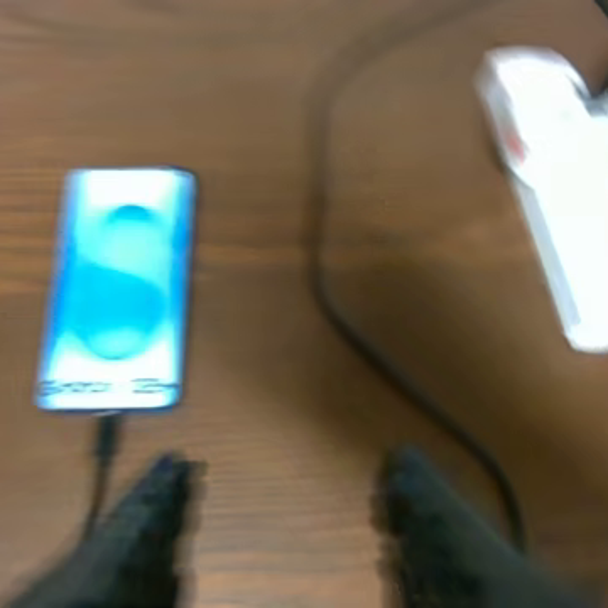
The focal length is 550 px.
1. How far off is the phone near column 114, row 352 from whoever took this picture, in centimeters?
The camera is 30.6 cm from the phone near column 114, row 352.
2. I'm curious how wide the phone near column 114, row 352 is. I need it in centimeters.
Around 8.3 cm, I'd say.
